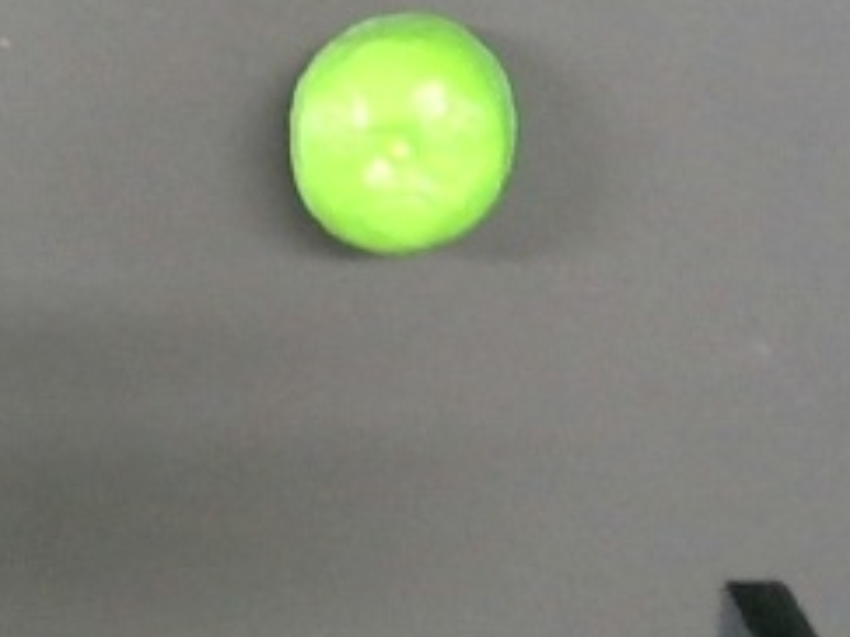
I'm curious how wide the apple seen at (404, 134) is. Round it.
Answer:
Around 7 centimetres, I'd say.
